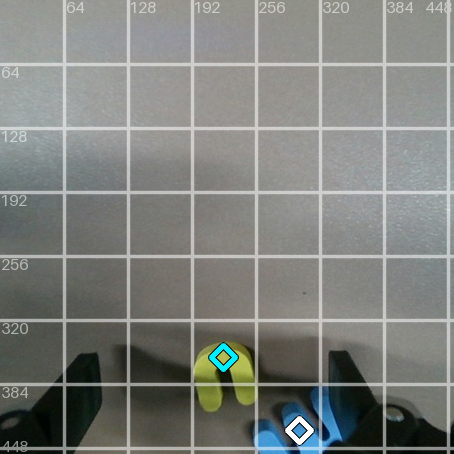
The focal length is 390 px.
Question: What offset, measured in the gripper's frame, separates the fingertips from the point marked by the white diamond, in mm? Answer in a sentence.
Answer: The move that takes the tool tip to the point marked by the white diamond, in its own frame, is 34 mm to the right, 23 mm down and 15 mm back.

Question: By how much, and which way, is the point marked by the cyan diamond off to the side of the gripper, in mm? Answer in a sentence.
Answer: Compared with the fingertips, the point marked by the cyan diamond sits off to the side by 4 mm to the right.

